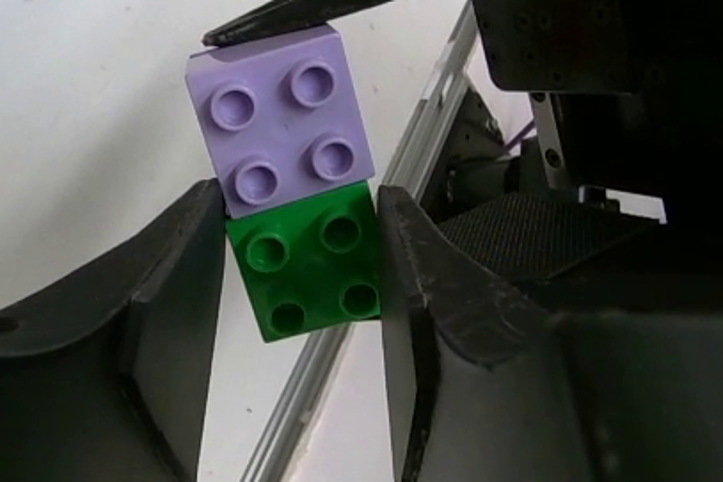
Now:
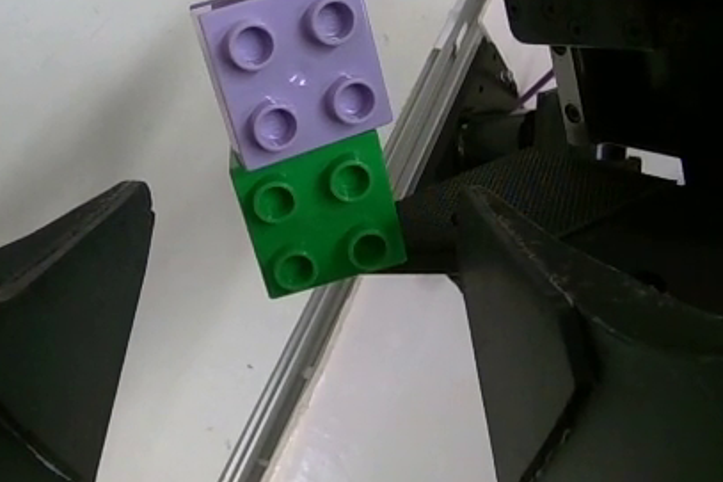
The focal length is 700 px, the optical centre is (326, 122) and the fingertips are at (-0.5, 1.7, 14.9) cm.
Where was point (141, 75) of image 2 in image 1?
[145, 127]
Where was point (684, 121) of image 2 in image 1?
[663, 163]
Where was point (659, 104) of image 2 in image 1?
[638, 146]
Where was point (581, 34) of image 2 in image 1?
[560, 81]
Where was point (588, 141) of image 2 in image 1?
[570, 184]
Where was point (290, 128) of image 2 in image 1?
[270, 184]
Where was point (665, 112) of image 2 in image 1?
[644, 155]
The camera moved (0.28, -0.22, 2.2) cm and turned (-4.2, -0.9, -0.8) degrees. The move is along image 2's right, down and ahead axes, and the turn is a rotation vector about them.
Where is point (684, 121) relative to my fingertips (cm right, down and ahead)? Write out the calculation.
Match in image 1: (663, 163)
Lens distortion: small
Corrected for the turn = (663, 163) rotated by (4.2, 0.9, 0.8) degrees = (676, 117)
Parallax in x = 676 − 684 = -8 px, too small to triangulate
Depth ≈ 15.5 cm
Right of the camera = (x − centre x) × depth ÷ focal length = (684 − 326) × 15.5 ÷ 700 = 7.9 cm
Down from the camera = (y − centre y) × depth ÷ focal length = (121 − 122) × 15.5 ÷ 700 = 0.0 cm
From the fingertips = (right, down, depth) − fingertips = (7.9, 0.0, 15.5) − (-0.5, 1.7, 14.9) = (8.4, -1.7, 0.6) cm
Between the fingers? no
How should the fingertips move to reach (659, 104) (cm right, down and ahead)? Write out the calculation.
Match in image 1: (638, 146)
Lens distortion: small
Corrected for the turn = (638, 146) rotated by (4.2, 0.9, 0.8) degrees = (651, 99)
Parallax in x = 651 − 659 = -8 px, too small to triangulate
Depth ≈ 17.5 cm
Right of the camera = (x − centre x) × depth ÷ focal length = (659 − 326) × 17.5 ÷ 700 = 8.3 cm
Down from the camera = (y − centre y) × depth ÷ focal length = (104 − 122) × 17.5 ÷ 700 = -0.5 cm
From the fingertips = (right, down, depth) − fingertips = (8.3, -0.5, 17.5) − (-0.5, 1.7, 14.9) = (8.8, -2.2, 2.6) cm
Between the fingers? no
